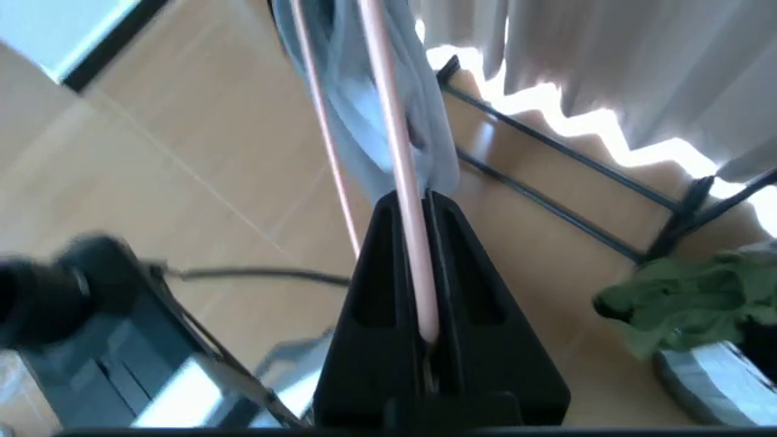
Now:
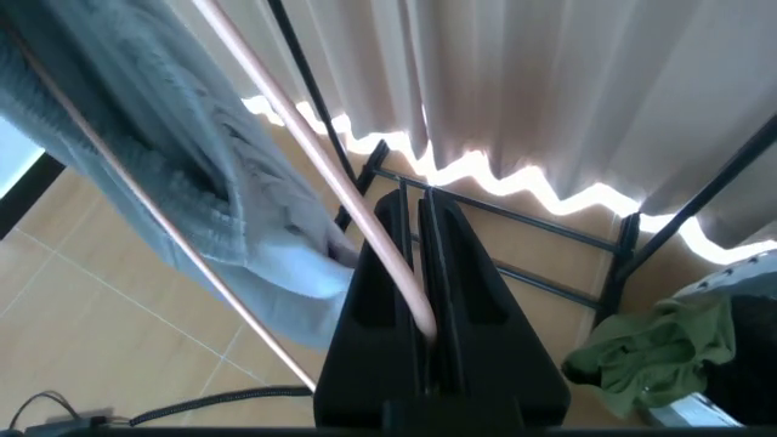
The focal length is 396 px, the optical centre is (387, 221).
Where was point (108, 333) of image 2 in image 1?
[168, 198]
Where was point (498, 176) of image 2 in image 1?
[568, 113]
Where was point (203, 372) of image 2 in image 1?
[247, 248]
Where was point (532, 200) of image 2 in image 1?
[599, 146]
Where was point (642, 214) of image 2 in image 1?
[718, 177]
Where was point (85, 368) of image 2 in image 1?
[146, 225]
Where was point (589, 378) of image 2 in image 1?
[619, 315]
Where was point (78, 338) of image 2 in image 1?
[141, 197]
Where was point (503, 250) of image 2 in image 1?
[558, 189]
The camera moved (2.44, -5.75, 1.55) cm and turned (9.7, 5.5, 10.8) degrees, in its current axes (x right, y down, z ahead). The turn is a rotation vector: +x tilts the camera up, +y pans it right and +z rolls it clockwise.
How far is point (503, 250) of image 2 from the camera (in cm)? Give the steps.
In image 1: (558, 189)
Lens distortion: small
With the camera's turn undone = (558, 189) rotated by (-9.7, -5.5, -10.8) degrees = (512, 229)
Parallax in y = 229 - 250 = -21 px
Pixels from centre = 229 - 221 = 8 px
Depth = (focal length · move down - pixels from centre · move ahead) / parallax = (396 · (-5.75) - 8 · 1.55) / (-21) = (-2277 - 12.4) / (-21) = -2289.4 / (-21) = 109.0 cm
